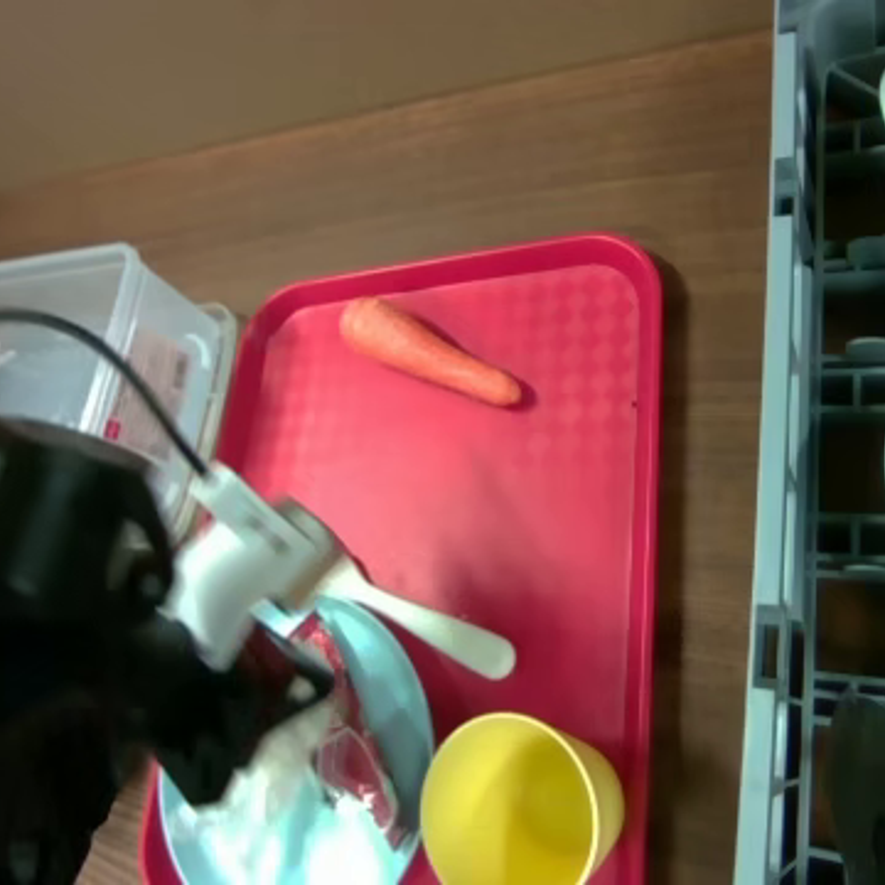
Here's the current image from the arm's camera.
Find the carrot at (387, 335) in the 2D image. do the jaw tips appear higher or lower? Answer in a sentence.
The jaw tips are lower in the 2D image.
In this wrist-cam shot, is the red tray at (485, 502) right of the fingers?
yes
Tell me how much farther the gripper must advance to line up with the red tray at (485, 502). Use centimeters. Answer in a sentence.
In the gripper's forward direction, the gap from the tips to the red tray at (485, 502) measures 32.9 centimeters.
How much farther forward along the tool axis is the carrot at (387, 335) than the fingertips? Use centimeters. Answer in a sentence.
Along the gripper's pointing direction, the carrot at (387, 335) lies ahead of the fingertips by 39.6 centimeters.
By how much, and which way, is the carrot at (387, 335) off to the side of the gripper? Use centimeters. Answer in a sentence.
Taken left-right from the claw, the carrot at (387, 335) is located 4.9 centimeters left.
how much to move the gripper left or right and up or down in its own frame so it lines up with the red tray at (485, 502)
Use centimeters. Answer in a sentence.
The sideways and vertical offset from the gripper's axis to the red tray at (485, 502) is 1.0 centimeters right and 15.0 centimeters down.
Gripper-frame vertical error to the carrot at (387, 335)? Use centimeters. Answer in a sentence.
The up/down offset of the carrot at (387, 335) from the tool axis, in the gripper's frame, is 7.2 centimeters down.
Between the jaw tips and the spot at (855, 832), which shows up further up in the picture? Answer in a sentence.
In the picture, the jaw tips appear further up.
